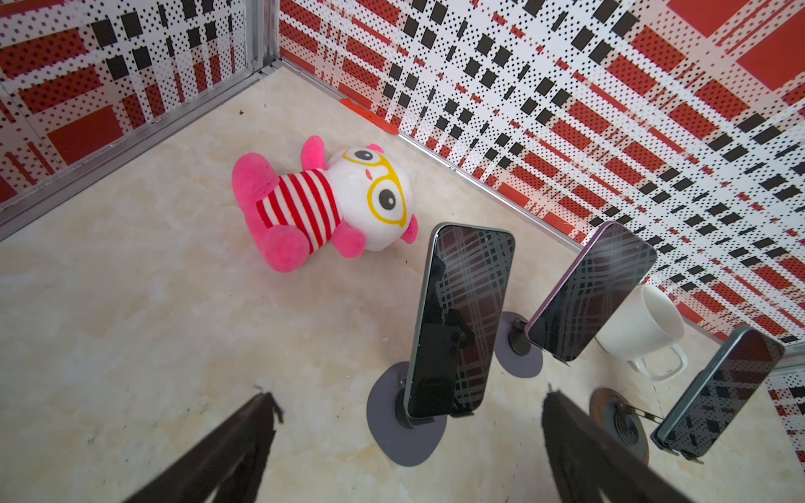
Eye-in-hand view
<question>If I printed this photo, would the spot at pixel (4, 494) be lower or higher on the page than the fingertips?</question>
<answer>lower</answer>
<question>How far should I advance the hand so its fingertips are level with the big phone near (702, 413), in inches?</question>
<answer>5in</answer>
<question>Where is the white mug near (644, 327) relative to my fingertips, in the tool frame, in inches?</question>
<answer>13in right / 7in down / 9in forward</answer>
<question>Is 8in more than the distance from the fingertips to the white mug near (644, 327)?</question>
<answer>no</answer>
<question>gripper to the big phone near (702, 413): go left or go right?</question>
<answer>right</answer>
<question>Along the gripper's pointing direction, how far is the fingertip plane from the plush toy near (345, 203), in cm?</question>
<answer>23cm</answer>
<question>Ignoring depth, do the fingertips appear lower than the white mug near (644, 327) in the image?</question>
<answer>yes</answer>
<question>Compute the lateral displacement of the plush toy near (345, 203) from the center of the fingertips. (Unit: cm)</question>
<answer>6cm left</answer>
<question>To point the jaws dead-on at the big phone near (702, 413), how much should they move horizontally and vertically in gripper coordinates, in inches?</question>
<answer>13in right / 8in down</answer>
